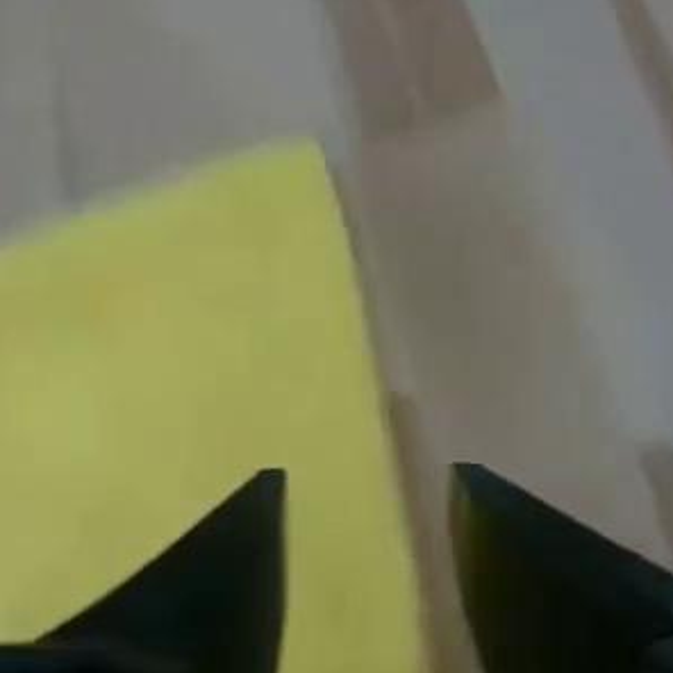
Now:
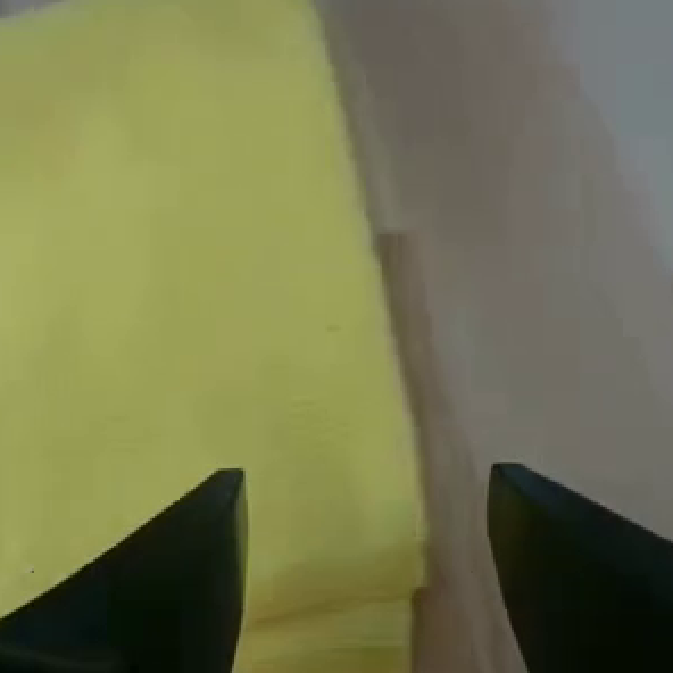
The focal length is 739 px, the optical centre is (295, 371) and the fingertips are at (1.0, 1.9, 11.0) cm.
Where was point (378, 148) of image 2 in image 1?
[394, 332]
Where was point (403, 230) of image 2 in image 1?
[410, 394]
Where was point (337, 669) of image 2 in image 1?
out of view
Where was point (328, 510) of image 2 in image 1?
[343, 653]
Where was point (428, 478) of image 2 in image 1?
[427, 620]
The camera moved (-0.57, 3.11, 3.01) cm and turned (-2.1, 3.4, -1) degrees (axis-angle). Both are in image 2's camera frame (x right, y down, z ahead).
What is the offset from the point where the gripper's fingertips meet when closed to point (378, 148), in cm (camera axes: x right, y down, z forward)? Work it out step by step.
Match in image 1: (394, 332)
Lens distortion: small
With the camera's turn undone = (394, 332) rotated by (2.1, -3.4, 1) degrees = (351, 306)
Shift in y = 306 - 148 = 158 px
Pixels from centre = 306 - 371 = -65 px
Depth = (focal length * move down - pixels from centre * move ahead) / shift = (739 * 3.11 - (-65) * 3.01) / 158 = (2298.29 - (-195.65)) / 158 = 2493.94 / 158 = 15.8 cm
Right of the camera = (x - centre x) * depth / focal length = (378 - 295) * 15.8 / 739 = 1.8 cm
Down from the camera = (y - centre y) * depth / focal length = (148 - 371) * 15.8 / 739 = -4.8 cm
Offset = (right, down, depth) - fingertips = (1.8, -4.8, 15.8) - (1.0, 1.9, 11.0) = (0.8, -6.7, 4.8) cm
Is that point where the fingertips would close? no
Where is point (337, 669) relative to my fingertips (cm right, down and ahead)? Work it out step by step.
Match in image 1: out of view, so can't triangulate
Estimated depth ~ 12.8 cm
Right of the camera = (x - centre x) * depth / focal length = (337 - 295) * 12.8 / 739 = 0.7 cm
Down from the camera = (y - centre y) * depth / focal length = (669 - 371) * 12.8 / 739 = 5.2 cm
Offset = (right, down, depth) - fingertips = (0.7, 5.2, 12.8) - (1.0, 1.9, 11.0) = (-0.3, 3.3, 1.8) cm
Is that point where the fingertips would close? no
